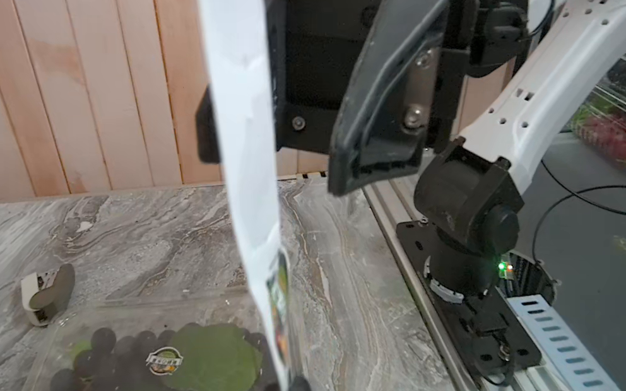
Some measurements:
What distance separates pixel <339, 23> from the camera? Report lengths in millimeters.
162 mm
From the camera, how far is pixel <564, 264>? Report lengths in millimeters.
508 mm
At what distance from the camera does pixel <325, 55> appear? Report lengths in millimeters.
170 mm
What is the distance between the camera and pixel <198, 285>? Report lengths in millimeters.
472 mm
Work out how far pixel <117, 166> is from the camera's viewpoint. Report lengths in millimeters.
663 mm
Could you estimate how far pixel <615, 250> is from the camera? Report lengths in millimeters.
526 mm
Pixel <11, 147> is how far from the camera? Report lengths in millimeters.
616 mm
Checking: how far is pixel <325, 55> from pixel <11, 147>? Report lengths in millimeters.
646 mm
